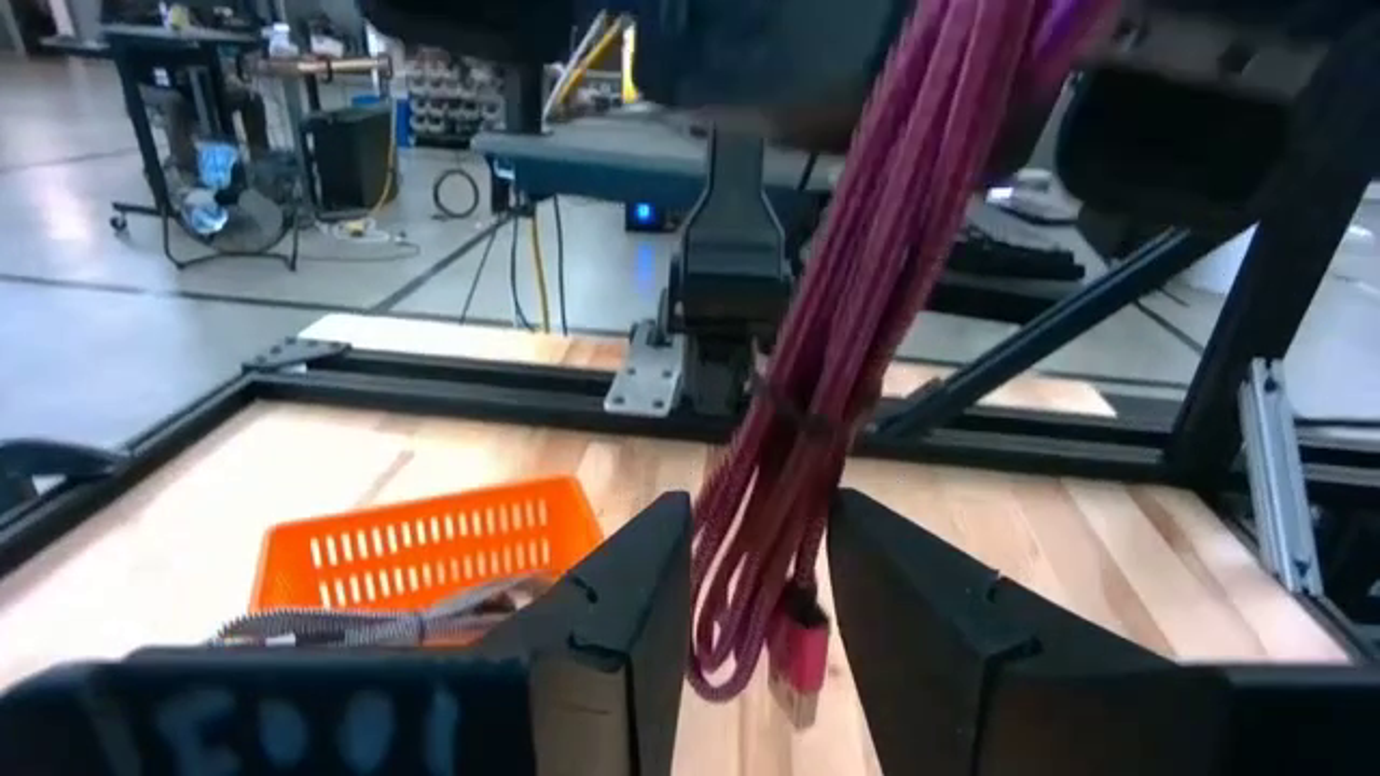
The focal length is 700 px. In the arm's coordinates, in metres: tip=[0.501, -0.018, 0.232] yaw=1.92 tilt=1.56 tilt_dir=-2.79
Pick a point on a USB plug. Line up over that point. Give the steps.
USB plug: pixel (803, 645)
Where the gripper would land: (760, 515)
Error right in the image ≈ 0.010 m
Error up in the image ≈ -0.002 m
Image right, in the arm's axes = (cos(yaw), sin(yaw)) = (cos(1.92), sin(1.92)) = (-0.342, 0.940)
Image up, in the arm's axes = (-sin(yaw), cos(yaw)) = (-0.940, -0.342)
Move = error right · image right + error up · image up = 0.010 · (-0.342, 0.940) + (-0.002) · (-0.940, -0.342) = (-0.002, 0.010) m
New position = tip + move = (0.501, -0.018) + (-0.002, 0.010) = (0.499, -0.008) m
Length of the move = √((-0.002)² + 0.010²) = 0.010 m
Lined up to begin with (within 0.02 m)? 0.010 < 0.02, so yes
